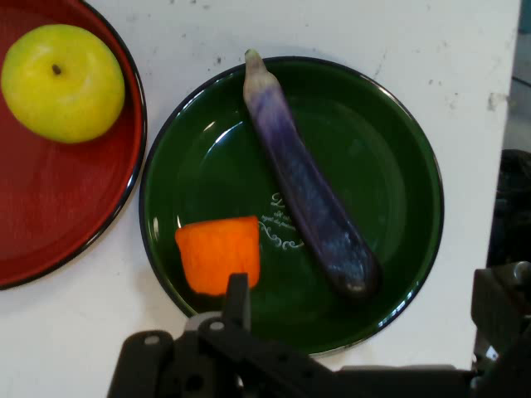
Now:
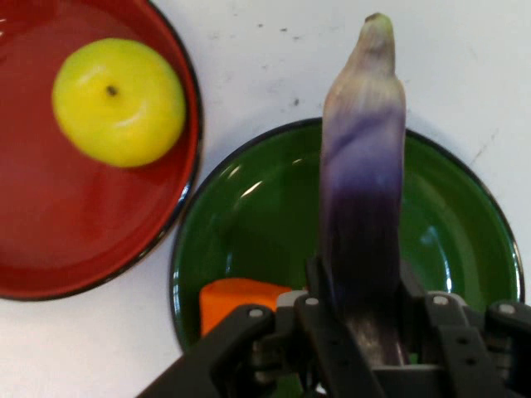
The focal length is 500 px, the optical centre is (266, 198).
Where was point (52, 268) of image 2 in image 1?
[27, 254]
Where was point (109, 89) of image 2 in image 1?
[55, 67]
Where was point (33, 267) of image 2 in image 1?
[8, 258]
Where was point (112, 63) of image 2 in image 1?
[52, 44]
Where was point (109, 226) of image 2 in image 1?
[74, 204]
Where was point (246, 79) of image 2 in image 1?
[170, 49]
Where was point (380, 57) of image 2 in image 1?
moved
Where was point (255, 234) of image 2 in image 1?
[210, 180]
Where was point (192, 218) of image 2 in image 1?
[152, 173]
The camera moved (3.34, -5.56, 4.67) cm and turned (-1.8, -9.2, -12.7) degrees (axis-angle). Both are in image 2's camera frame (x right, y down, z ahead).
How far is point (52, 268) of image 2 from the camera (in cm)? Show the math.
Same point in image 1: (27, 254)
Lens distortion: small
Without the rotation = (27, 254) rotated by (1.8, 9.2, 12.7) degrees = (115, 193)
Shift in y = 193 - 268 = -75 px
Pixels from centre = 193 - 198 = -5 px
Depth = (focal length * move down - pixels from centre * move ahead) / shift = (500 * (-5.56) - (-5) * 4.67) / (-75) = (-2780 - (-23.35)) / (-75) = -2756.65 / (-75) = 36.8 cm
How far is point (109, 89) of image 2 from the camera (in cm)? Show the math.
Same point in image 1: (55, 67)
Lens distortion: small
Without the rotation = (55, 67) rotated by (1.8, 9.2, 12.7) degrees = (176, 24)
Shift in x = 176 - 109 = 67 px
Pixels from centre = 176 - 266 = -90 px
Depth = (focal length * move right - pixels from centre * move ahead) / shift = (500 * 3.34 - (-90) * 4.67) / 67 = (1670 - (-420.3)) / 67 = 2090.3 / 67 = 31.2 cm
